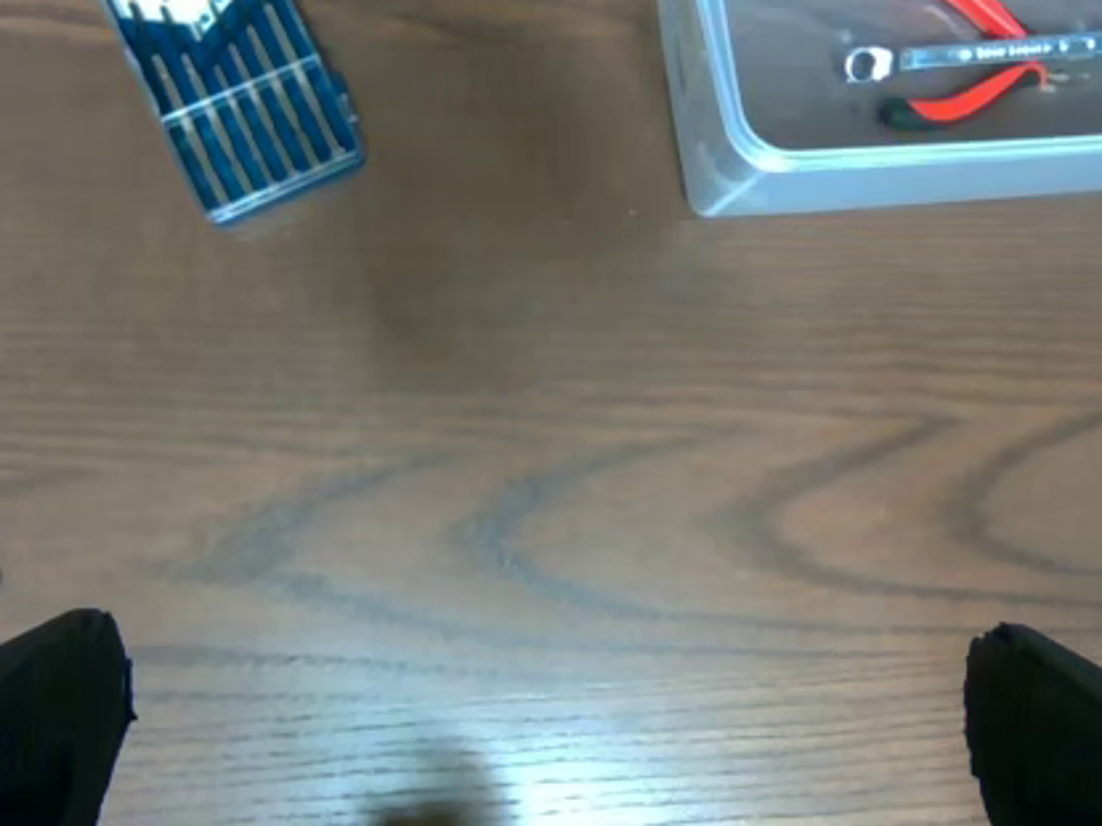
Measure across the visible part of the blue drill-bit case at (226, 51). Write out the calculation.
True span ≈ 7.0 cm
Edge pixels: (147, 89), (300, 16)
Span in pixels = sqrt((300 - 147)^2 + (89 - 16)^2) = 170 px
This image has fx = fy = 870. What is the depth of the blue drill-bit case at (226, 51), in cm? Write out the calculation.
Depth = focal length * true span / span in pixels = 870 * 7.0 / 170 = 35.8 cm
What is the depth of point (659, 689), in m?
0.348
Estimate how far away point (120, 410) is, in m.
0.340
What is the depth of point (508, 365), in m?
0.359
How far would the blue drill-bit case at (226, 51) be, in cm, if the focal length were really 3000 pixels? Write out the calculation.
Depth = focal length * true span / span in pixels = 3000 * 7.0 / 170 = 123.5 cm
